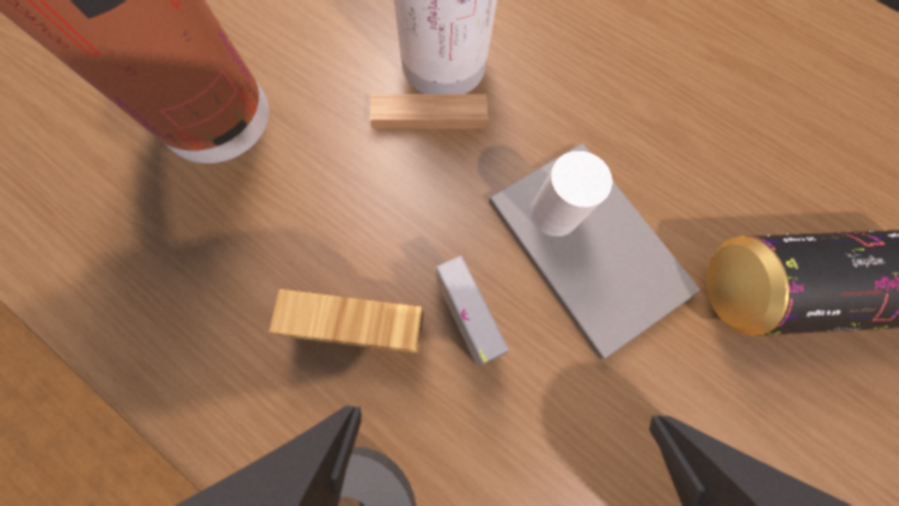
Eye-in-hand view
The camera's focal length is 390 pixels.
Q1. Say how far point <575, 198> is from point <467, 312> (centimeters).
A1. 7.7

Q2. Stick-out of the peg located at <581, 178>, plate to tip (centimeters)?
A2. 4.7

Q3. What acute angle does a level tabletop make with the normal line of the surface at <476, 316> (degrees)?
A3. 90

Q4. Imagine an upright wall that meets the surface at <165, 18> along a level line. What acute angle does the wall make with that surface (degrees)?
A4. 0

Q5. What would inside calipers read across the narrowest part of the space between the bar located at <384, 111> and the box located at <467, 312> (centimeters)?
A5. 9.8

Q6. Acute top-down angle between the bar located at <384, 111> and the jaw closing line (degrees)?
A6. 3

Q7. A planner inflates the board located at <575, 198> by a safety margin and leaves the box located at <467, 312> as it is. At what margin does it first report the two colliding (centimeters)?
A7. 4.1

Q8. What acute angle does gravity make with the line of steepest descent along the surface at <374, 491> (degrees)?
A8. 90

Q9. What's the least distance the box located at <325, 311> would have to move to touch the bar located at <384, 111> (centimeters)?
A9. 11.8

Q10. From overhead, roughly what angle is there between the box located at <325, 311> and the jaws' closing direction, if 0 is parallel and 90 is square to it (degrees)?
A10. 5

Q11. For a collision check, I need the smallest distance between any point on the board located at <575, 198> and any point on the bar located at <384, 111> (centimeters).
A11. 4.5

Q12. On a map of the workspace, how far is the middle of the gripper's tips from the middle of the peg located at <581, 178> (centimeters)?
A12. 11.6

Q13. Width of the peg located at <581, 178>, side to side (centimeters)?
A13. 3.0

